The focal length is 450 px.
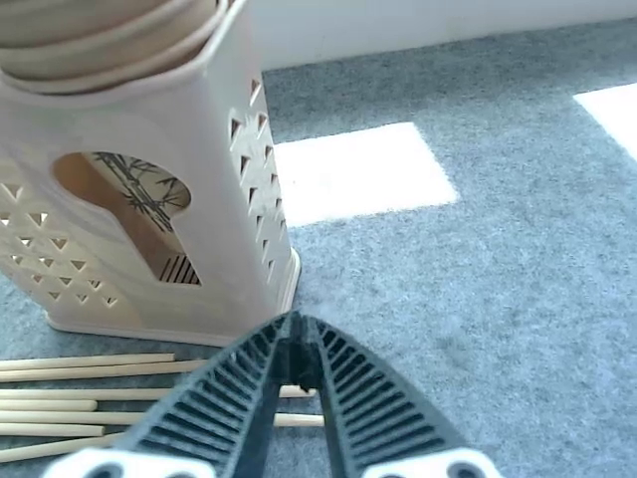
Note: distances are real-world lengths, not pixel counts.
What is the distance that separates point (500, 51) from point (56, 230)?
406mm

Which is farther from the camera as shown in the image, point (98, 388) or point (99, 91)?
point (98, 388)

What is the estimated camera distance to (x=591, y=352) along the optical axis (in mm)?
231

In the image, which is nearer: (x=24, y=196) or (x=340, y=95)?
(x=24, y=196)

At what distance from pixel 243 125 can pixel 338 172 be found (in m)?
0.17

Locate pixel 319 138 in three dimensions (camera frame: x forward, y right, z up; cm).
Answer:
(35.8, -0.8, 8.0)

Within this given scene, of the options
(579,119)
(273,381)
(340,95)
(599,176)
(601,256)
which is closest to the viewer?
(273,381)

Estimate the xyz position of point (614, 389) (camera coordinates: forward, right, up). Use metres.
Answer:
(0.217, 0.138, -0.073)

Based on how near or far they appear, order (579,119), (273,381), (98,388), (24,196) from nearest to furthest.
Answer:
(273,381), (24,196), (98,388), (579,119)

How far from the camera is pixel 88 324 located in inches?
9.84

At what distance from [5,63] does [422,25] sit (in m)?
0.39

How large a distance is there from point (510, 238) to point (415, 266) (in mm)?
64

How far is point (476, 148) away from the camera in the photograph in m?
0.34

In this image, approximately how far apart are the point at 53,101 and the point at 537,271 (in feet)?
0.82

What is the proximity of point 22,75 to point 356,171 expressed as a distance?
232 millimetres

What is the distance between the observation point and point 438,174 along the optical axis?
1.057ft

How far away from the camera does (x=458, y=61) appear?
0.42 metres

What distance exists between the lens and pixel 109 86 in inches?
4.80

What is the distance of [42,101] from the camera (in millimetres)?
125

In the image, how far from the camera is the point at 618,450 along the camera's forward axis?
0.20 metres

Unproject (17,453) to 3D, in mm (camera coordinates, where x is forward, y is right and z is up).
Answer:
(209, -147, -101)

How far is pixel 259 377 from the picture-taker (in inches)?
3.91

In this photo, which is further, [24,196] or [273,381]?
[24,196]
